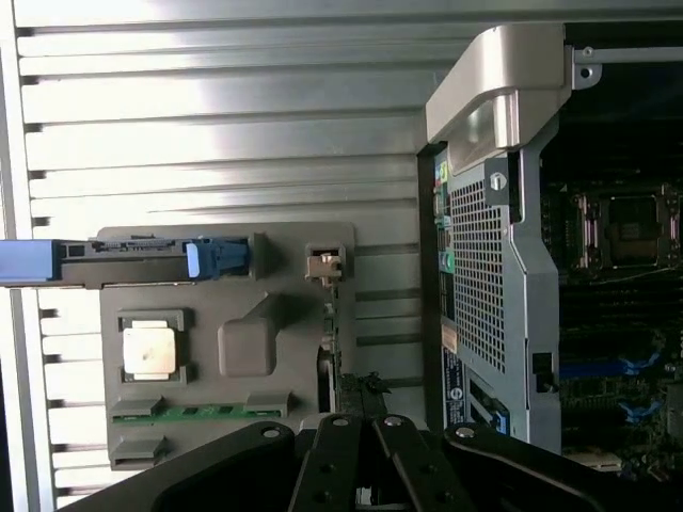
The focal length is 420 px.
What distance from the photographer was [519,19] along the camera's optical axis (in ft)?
1.191

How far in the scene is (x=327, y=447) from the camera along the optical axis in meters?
0.094

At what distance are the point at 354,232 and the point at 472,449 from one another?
0.924ft

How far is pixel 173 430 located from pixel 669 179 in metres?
0.478

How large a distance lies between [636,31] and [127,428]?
0.446 meters

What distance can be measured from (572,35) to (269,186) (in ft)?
0.797

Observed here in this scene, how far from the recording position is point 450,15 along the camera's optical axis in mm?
361

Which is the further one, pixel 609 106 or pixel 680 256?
pixel 680 256

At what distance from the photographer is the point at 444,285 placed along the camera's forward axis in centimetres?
34.0

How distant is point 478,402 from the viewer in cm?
32.8

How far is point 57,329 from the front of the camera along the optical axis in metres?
0.363

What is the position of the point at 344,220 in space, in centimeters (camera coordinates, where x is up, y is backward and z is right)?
(3.5, -36.7, 0.3)

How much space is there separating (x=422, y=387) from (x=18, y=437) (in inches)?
14.02

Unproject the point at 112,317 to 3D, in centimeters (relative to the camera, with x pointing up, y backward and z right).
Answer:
(-4.8, -35.6, -19.4)

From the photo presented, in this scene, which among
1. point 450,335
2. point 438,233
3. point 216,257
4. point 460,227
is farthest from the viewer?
point 438,233

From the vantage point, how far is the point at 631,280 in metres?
0.355

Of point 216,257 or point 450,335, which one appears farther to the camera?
point 450,335

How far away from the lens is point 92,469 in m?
0.369

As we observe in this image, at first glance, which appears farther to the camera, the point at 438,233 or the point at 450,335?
the point at 438,233

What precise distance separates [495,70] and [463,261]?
0.427 ft

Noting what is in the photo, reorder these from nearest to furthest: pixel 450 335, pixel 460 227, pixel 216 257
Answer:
pixel 216 257, pixel 460 227, pixel 450 335

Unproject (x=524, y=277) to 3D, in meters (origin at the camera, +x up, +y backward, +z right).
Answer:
(-0.008, -0.202, 0.089)

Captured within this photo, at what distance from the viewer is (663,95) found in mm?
288
